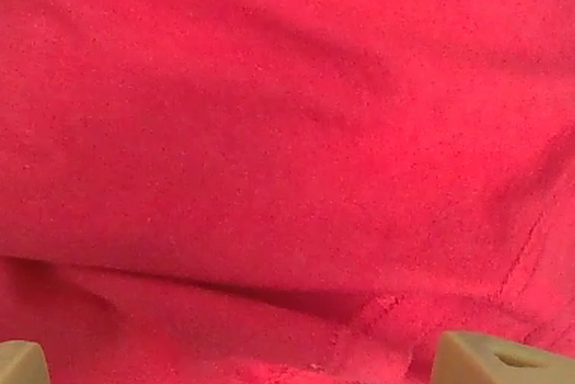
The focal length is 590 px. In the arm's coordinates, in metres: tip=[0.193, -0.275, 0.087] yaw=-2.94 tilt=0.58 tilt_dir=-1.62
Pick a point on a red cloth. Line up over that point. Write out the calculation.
Red cloth: pixel (225, 97)
Spot straight below the gripper: (195, 297)
Gap right in the image: about 0.007 m
Gap up in the image: about 0.056 m
Image right, in the arm's axes = (cos(yaw), sin(yaw)) = (cos(-2.94), sin(-2.94)) = (-0.980, -0.200)
Image up, in the arm's axes = (-sin(yaw), cos(yaw)) = (0.200, -0.980)
Move = gap right * image right + gap up * image up = 0.007 * (-0.980, -0.200) + 0.056 * (0.200, -0.980) = (0.004, -0.056) m
New position = tip + move = (0.193, -0.275) + (0.004, -0.056) = (0.197, -0.331) m
Distance to move = sqrt(0.004^2 + (-0.056)^2) = 0.056 m
Lined up already (within 0.02 m)? 0.056 >= 0.02, so no
